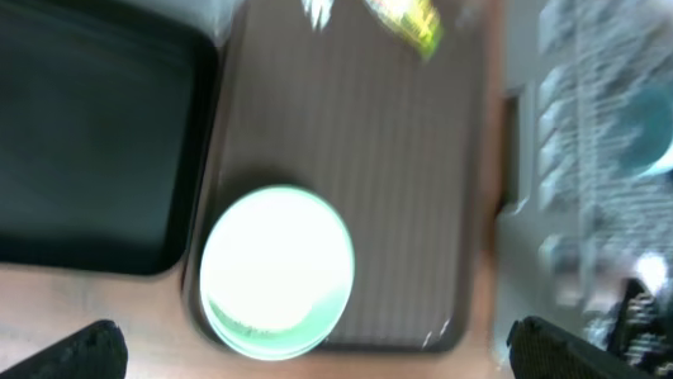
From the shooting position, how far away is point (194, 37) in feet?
0.99

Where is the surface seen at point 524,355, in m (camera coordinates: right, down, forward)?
(0.042, 0.037, 0.093)

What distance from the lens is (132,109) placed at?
30.0 cm

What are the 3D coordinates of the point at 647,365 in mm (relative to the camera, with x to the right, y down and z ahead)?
(216, 123, 295)

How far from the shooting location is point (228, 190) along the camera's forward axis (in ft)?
1.09

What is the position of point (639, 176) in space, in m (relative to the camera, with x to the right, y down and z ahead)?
(0.422, -0.018, 0.592)

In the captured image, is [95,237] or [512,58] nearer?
[95,237]

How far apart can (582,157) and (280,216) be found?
1.045 ft

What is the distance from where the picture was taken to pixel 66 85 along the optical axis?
279 mm

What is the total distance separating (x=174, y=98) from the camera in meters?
0.32

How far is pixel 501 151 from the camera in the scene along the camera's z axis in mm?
519

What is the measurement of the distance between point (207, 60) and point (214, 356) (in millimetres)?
230

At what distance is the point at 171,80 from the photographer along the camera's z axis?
1.043ft

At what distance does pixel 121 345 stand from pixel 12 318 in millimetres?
226

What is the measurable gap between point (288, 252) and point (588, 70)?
40.9 centimetres

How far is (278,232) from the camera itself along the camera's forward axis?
13.16 inches

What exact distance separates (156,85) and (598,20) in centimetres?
57.7

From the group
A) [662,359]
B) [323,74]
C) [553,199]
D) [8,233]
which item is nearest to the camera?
[8,233]

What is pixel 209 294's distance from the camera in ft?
0.99

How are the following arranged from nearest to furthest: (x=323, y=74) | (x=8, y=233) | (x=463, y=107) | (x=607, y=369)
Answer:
(x=607, y=369) → (x=8, y=233) → (x=323, y=74) → (x=463, y=107)

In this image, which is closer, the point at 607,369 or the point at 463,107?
the point at 607,369

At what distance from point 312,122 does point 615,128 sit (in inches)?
17.03

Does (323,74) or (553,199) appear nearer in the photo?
(323,74)
